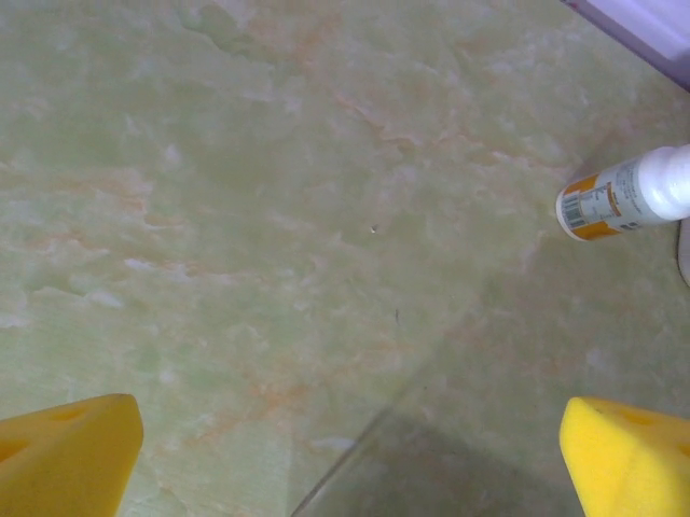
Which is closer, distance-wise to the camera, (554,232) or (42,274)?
(42,274)

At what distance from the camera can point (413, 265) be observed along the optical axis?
30.0cm

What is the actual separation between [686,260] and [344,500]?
1.182ft

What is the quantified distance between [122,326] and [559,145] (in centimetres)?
36.1

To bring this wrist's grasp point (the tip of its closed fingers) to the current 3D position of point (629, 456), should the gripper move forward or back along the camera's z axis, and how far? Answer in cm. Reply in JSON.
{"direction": "back", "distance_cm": 2.1}

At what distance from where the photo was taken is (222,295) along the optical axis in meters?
0.26

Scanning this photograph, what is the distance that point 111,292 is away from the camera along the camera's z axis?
0.783 ft

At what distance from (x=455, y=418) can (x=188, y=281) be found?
0.20 meters

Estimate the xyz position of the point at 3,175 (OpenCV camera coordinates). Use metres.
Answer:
(-0.190, -0.046, 0.233)

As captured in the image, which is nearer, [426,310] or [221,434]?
[221,434]

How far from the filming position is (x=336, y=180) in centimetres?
29.4

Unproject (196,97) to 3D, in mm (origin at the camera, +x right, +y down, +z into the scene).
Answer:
(-97, -105, 274)

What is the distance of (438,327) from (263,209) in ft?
0.47

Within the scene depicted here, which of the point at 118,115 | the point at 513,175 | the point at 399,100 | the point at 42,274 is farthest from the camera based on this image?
the point at 513,175

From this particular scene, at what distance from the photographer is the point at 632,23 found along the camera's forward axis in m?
0.41

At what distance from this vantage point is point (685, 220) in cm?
38.0

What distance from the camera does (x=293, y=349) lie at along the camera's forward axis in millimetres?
264

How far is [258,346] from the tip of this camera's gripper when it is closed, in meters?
0.17

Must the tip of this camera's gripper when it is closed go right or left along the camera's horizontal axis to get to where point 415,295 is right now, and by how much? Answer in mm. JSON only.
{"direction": "right", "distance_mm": 48}

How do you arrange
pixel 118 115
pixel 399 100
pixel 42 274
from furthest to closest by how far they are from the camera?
pixel 399 100 → pixel 118 115 → pixel 42 274

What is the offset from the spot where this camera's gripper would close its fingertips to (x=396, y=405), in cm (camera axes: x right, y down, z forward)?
(3.2, 6.7, 18.2)

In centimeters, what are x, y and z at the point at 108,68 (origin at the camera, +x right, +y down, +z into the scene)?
(-14.7, -11.8, 26.0)

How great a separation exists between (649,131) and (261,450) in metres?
0.44

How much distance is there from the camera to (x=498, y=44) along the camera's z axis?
0.36 m

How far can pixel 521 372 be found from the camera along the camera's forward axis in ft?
1.02

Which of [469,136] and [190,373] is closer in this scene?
[190,373]

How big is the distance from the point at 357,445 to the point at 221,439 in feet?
0.27
